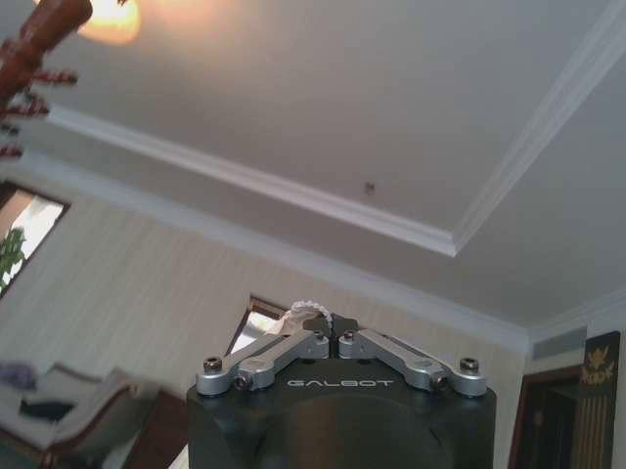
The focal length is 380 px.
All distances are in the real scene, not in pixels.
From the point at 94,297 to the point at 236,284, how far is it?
1.330 meters

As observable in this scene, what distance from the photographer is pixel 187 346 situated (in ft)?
10.950

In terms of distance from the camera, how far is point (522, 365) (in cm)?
324.5

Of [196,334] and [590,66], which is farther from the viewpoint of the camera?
[196,334]

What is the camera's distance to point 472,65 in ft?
4.951

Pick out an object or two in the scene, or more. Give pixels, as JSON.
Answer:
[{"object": "ceiling lamp", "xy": [110, 20]}]

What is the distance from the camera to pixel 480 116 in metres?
1.701

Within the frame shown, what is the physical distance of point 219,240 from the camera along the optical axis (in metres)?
3.713

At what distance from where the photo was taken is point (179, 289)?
3.550 m

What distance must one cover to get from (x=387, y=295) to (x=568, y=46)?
97.04 inches

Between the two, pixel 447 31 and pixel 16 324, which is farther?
pixel 16 324

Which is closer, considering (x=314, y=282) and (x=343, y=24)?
(x=343, y=24)

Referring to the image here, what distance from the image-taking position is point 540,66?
1.433m

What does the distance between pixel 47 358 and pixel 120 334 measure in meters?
0.666

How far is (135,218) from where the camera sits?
3.841m

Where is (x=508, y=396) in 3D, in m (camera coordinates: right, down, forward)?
(1.664, 1.326, 3.168)

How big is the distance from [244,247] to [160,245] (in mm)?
826

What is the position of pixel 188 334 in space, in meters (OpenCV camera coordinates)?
(-1.062, 0.859, 3.374)
